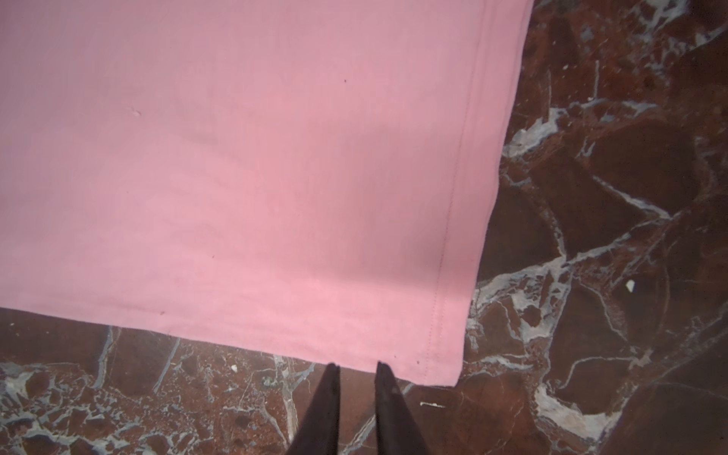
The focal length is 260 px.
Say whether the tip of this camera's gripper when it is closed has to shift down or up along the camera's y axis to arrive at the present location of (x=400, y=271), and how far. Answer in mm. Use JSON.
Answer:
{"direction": "up", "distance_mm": 25}

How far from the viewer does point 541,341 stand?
0.567ft

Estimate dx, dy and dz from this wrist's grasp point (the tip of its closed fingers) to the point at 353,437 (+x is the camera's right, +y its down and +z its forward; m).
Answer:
(0.001, 0.087, 0.086)

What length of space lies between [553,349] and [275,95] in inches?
9.34

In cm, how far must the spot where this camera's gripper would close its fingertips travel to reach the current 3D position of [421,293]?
8.7

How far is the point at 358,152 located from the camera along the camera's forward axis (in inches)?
6.19

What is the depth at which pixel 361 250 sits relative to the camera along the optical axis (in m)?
0.165

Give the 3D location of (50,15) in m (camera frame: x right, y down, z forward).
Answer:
(-0.175, -0.116, 0.148)

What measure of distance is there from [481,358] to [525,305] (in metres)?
0.045

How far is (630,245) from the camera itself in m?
0.165

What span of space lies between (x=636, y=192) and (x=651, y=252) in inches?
1.52

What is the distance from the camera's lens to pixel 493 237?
0.539 ft

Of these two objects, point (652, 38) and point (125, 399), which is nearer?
point (652, 38)

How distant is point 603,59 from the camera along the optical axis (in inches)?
5.97

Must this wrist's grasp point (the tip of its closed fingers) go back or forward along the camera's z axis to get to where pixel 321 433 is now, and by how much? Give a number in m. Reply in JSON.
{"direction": "back", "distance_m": 0.031}

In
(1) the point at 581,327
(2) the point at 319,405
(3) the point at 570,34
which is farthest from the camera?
(1) the point at 581,327

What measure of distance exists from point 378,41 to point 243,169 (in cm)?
10.7

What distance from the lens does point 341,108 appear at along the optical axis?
6.07 inches

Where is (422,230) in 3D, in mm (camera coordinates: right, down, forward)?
(43, 1, 163)

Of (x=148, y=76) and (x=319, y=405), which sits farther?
(x=148, y=76)

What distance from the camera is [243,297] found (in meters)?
0.168

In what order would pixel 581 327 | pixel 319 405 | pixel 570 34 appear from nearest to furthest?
1. pixel 319 405
2. pixel 570 34
3. pixel 581 327

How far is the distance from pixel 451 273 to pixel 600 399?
0.137 meters

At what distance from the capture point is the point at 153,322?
6.71 inches

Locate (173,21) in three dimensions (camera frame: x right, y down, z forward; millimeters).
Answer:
(-105, -113, 148)

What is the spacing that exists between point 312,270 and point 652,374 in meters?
0.242
